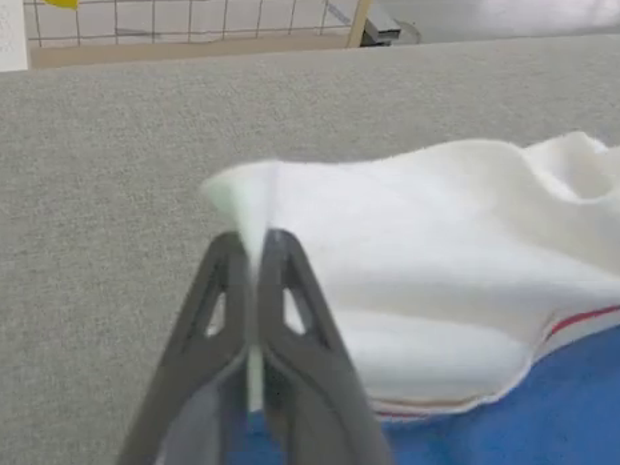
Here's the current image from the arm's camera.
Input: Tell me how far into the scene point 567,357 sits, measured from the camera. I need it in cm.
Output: roughly 23.5 cm
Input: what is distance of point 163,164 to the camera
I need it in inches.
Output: roughly 10.8 in
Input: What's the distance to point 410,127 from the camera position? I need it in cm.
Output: roughly 32.5 cm
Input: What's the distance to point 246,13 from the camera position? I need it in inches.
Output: roughly 34.2 in
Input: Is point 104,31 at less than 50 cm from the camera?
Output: no
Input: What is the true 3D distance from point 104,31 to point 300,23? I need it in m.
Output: roughly 0.274 m
